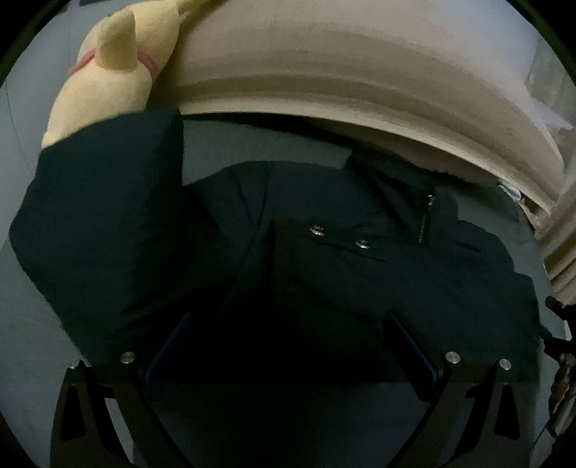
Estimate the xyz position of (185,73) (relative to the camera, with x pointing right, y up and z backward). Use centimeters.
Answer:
(-14.2, 24.2, -21.4)

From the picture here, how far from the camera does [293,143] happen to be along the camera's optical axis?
279 millimetres

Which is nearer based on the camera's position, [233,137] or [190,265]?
[190,265]

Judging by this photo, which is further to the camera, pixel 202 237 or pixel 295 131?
pixel 295 131

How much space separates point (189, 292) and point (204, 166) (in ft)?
0.501

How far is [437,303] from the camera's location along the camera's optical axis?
15.7 centimetres

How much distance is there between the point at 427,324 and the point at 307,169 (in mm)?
187

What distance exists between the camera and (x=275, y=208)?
0.189m

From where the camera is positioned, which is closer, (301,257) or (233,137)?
(301,257)

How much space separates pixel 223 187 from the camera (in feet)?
0.579

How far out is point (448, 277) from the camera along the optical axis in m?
0.180

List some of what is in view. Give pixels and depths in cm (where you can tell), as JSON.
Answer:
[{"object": "yellow plush toy", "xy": [111, 79]}, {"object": "dark jacket", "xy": [324, 259], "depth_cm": 16.3}, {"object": "beige headboard", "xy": [324, 72]}, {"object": "grey-green bed sheet", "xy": [25, 324]}, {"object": "zipper", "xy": [425, 219]}]

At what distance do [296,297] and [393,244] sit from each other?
0.369 feet

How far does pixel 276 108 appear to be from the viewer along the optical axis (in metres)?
0.261

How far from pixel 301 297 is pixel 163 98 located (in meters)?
0.348

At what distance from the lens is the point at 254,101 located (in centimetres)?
25.6

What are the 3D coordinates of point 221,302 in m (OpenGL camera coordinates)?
(-0.041, -0.037, -0.131)

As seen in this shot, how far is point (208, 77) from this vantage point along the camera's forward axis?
223mm
